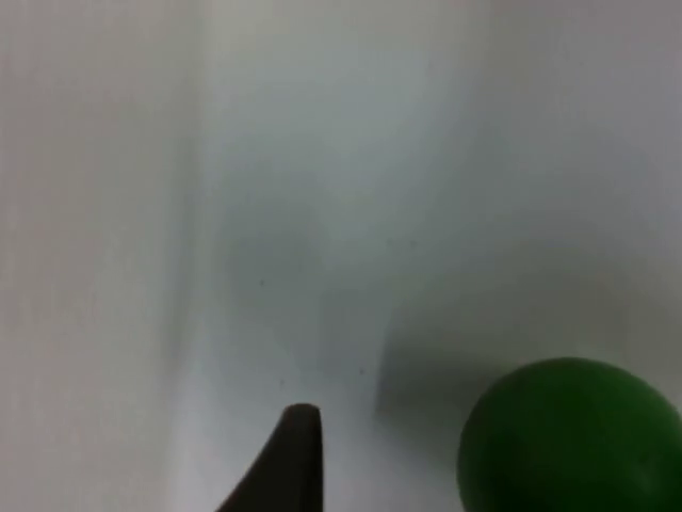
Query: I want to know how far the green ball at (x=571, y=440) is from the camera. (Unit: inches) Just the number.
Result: 4.3
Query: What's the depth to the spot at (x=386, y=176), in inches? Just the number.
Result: 5.5
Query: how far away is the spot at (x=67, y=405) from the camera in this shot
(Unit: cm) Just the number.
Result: 14.7
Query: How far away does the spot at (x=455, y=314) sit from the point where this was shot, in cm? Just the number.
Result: 14.3
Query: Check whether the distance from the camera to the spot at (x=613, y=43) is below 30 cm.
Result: Yes
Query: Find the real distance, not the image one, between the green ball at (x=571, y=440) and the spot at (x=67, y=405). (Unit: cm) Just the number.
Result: 10.6
